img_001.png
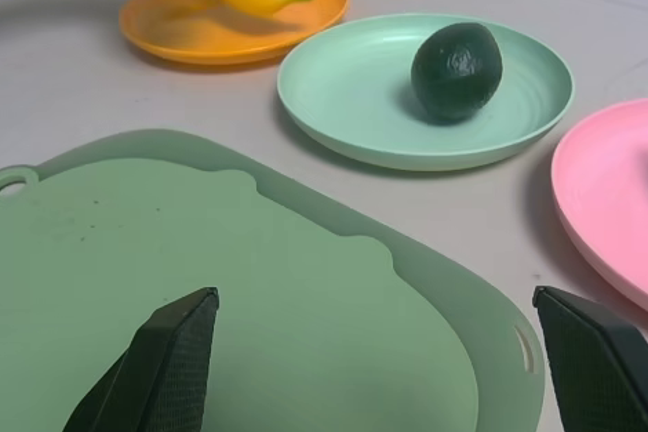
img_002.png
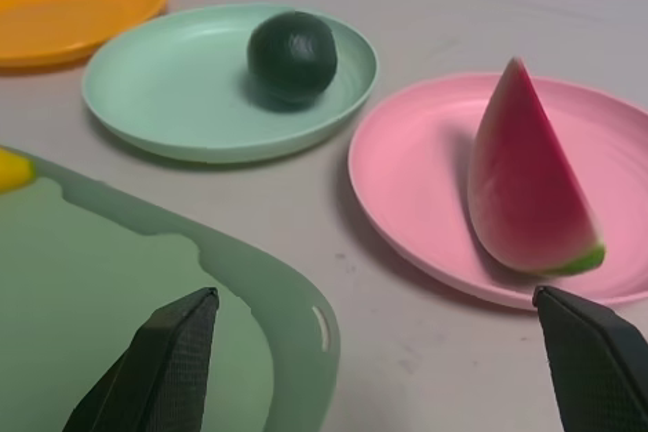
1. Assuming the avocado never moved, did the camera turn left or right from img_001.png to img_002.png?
right
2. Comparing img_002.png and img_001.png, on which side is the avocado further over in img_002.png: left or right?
left
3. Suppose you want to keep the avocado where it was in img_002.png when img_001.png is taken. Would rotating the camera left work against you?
yes
